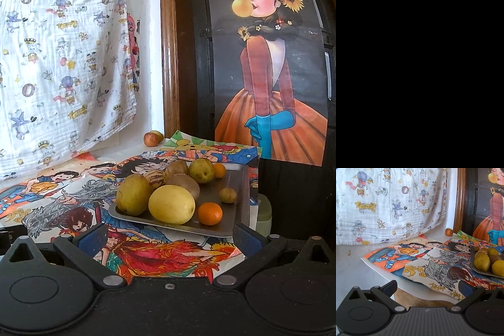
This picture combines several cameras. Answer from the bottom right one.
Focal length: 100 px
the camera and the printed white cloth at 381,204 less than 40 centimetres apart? yep
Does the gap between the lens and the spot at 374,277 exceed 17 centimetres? yep
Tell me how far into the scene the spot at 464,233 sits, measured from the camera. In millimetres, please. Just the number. 757
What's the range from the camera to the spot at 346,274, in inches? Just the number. 9.6
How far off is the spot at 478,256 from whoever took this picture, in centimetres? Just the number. 24.8
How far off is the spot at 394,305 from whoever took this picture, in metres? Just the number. 0.061
